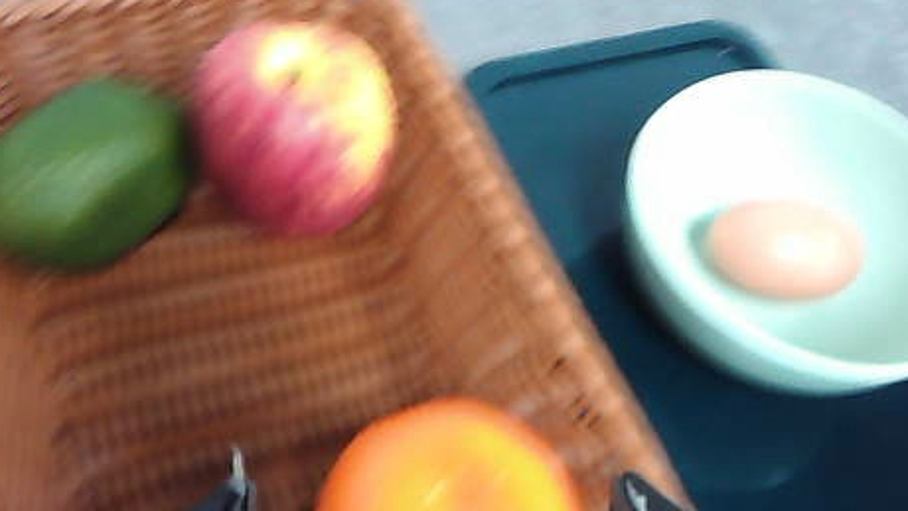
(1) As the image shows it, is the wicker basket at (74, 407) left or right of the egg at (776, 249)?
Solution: Left.
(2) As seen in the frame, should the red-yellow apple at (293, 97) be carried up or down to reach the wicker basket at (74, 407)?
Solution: Down.
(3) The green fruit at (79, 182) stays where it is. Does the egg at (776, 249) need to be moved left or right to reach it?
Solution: Left.
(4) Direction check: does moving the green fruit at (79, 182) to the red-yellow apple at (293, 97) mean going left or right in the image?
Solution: Right.
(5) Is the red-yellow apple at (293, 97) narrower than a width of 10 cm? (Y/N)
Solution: Y.
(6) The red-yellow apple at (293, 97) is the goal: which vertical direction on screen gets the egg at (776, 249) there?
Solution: Up.
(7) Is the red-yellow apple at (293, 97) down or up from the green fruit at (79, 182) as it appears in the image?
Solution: Up.
